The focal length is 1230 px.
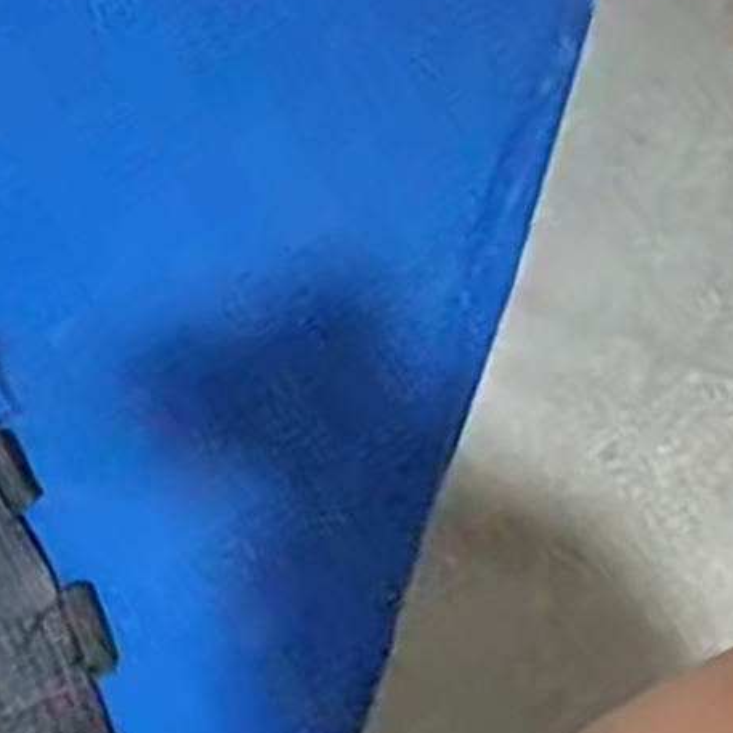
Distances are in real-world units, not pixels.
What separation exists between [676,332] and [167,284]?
1.074m

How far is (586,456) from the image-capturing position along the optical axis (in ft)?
4.809

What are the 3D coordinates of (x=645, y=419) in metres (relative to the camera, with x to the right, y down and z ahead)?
(0.328, 0.060, 1.496)

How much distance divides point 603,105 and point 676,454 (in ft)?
1.840

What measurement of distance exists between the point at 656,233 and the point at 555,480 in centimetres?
37.1

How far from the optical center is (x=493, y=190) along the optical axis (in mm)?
672

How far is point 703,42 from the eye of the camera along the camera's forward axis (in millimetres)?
1818

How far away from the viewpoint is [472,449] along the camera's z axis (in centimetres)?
149.5

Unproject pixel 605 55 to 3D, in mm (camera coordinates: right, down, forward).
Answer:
(344, -452, 1783)

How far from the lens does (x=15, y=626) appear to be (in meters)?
0.468

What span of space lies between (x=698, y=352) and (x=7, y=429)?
46.25 inches

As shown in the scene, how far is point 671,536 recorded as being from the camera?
1.404 metres

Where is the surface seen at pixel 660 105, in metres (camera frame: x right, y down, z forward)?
(0.418, -0.376, 1.776)

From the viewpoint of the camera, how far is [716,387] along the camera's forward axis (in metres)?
1.531

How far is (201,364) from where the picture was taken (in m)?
0.586

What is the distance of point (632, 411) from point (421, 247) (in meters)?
0.908

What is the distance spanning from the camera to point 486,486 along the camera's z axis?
1.489 metres
